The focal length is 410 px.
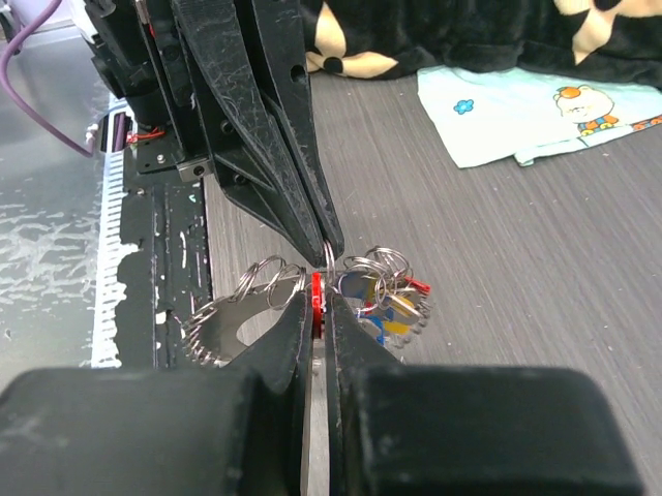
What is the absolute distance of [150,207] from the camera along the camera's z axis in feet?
1.650

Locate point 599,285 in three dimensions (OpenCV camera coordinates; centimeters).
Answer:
(28.0, 3.4, 41.2)

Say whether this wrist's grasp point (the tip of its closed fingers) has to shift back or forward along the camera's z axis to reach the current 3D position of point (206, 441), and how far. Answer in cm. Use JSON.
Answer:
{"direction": "back", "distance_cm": 11.5}

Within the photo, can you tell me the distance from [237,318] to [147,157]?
0.403m

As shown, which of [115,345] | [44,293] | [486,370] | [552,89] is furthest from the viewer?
[552,89]

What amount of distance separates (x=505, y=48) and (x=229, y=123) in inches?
19.14

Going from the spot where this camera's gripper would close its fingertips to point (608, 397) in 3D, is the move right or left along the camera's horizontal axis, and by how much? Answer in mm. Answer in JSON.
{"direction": "right", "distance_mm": 25}

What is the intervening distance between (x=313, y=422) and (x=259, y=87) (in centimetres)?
30.0

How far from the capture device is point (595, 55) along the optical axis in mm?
510

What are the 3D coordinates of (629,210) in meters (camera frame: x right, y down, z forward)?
(0.341, -0.048, 0.450)

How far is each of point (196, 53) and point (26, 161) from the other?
1.784 ft

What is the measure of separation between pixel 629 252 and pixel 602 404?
49.5cm

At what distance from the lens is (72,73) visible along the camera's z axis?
0.646 metres

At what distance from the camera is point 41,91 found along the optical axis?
630mm

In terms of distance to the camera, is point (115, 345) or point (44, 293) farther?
point (44, 293)

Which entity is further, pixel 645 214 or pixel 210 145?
pixel 645 214

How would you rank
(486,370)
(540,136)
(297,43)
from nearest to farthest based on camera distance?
1. (486,370)
2. (297,43)
3. (540,136)

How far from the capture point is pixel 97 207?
509mm

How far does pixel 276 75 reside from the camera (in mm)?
170

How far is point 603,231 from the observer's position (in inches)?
17.33

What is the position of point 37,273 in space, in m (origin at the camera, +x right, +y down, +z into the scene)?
(-0.335, 0.024, 0.469)

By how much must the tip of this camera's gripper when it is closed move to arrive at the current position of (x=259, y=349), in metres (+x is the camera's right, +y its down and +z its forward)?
(-0.013, 0.004, -0.059)

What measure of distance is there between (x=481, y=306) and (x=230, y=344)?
0.283 m

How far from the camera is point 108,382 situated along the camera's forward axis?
34 mm

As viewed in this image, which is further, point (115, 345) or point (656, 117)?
point (656, 117)

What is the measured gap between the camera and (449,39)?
21.11 inches

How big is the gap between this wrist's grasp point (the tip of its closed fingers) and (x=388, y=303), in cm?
6.9
